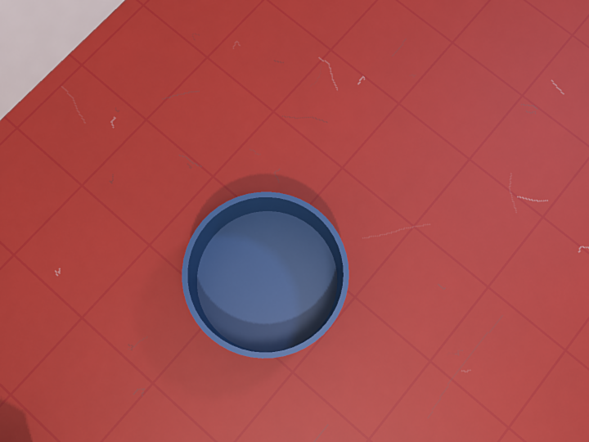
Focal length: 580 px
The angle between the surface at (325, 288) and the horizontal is 0°.
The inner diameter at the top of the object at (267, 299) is 6.5 cm.
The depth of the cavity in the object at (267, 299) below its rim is 2.6 cm.
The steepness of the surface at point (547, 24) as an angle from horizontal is 0°.
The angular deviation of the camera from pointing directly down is 12°.
